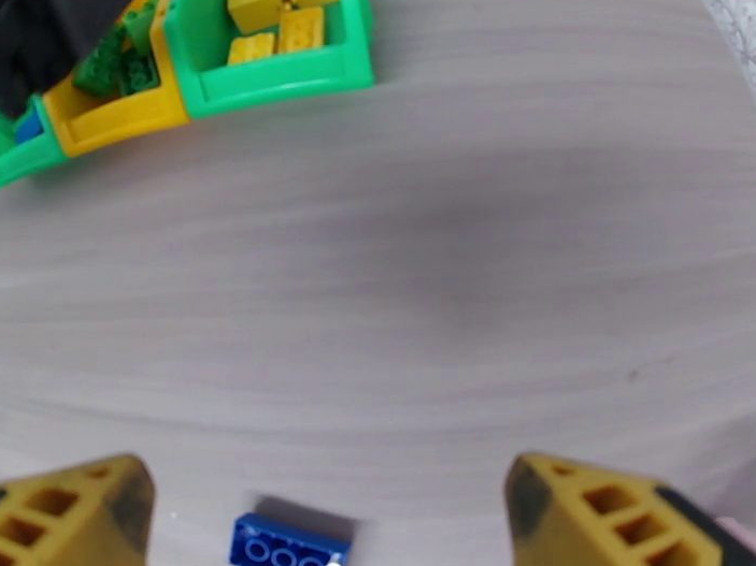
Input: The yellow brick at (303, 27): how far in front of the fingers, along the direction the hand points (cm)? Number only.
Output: 27.3
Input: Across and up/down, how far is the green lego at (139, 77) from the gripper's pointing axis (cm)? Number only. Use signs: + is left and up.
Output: (+15.3, +7.3)
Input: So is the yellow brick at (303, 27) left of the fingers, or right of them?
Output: left
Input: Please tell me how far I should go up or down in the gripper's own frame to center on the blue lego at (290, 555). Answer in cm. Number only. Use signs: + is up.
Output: -14.5
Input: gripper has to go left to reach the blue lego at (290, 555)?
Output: yes
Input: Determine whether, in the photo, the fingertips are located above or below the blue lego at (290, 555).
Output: above
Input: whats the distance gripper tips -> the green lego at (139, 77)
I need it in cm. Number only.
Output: 32.5
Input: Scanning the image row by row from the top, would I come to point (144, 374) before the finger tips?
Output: yes
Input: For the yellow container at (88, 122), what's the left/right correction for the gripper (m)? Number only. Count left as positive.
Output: +0.182
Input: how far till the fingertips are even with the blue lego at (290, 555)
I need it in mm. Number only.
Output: 48
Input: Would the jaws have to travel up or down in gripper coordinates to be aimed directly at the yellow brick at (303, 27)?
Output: up
